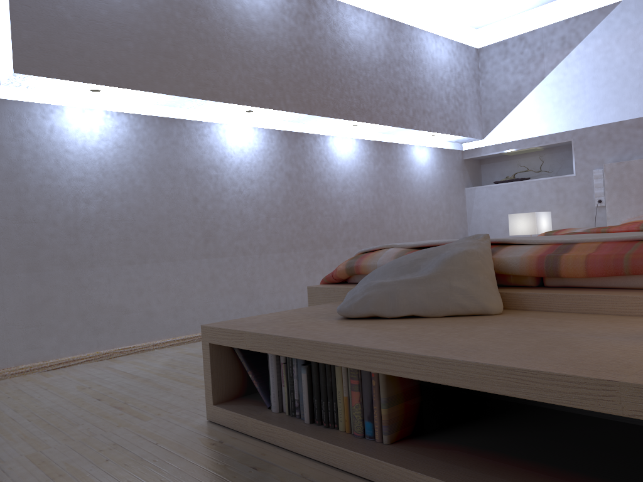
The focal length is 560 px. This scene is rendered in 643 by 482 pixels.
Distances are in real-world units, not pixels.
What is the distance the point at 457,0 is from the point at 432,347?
156 inches

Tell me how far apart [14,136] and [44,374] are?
3.74ft

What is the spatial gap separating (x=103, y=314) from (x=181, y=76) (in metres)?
1.33

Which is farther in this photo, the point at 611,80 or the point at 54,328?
the point at 611,80

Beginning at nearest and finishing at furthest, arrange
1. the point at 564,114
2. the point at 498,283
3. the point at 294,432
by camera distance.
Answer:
the point at 294,432 < the point at 498,283 < the point at 564,114

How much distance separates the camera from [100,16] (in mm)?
2735

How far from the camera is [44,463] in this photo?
4.90 feet

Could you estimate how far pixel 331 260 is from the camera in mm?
4036

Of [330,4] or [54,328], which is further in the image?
[330,4]

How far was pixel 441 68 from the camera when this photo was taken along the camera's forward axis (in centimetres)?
468

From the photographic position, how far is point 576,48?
4445 millimetres

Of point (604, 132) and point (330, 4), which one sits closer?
point (330, 4)

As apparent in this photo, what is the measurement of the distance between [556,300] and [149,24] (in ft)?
7.97

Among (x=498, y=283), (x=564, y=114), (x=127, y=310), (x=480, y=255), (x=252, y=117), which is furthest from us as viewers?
(x=564, y=114)

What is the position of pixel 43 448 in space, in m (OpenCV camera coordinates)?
(-0.81, 0.60, 1.61)

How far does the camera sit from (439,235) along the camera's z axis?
494 cm

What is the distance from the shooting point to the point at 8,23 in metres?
2.48

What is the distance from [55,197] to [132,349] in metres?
0.88

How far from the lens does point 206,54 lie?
10.3 feet

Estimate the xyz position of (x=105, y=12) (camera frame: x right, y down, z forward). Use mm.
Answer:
(-1066, -1132, 2753)

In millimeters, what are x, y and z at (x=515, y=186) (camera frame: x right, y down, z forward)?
(1702, -476, 4878)

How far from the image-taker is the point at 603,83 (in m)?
4.31

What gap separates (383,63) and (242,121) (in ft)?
4.21
